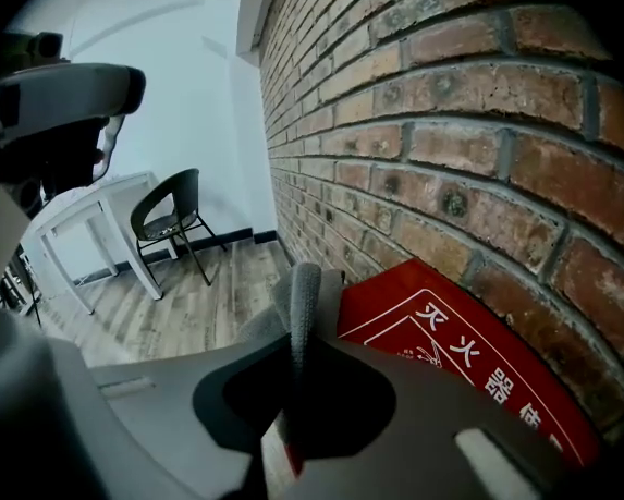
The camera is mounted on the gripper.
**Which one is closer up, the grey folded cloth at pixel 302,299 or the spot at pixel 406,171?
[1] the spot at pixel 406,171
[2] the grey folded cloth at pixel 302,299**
[2] the grey folded cloth at pixel 302,299

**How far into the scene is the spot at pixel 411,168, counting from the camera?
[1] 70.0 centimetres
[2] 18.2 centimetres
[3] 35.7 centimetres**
[2] 18.2 centimetres

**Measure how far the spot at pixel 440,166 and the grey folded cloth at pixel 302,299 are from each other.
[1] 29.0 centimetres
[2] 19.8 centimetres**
[2] 19.8 centimetres

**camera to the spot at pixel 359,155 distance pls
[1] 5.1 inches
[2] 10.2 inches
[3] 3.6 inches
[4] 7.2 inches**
[2] 10.2 inches

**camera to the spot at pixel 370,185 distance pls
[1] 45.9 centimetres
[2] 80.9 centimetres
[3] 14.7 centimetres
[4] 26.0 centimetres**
[4] 26.0 centimetres

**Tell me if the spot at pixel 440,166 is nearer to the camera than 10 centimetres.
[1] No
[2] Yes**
[1] No

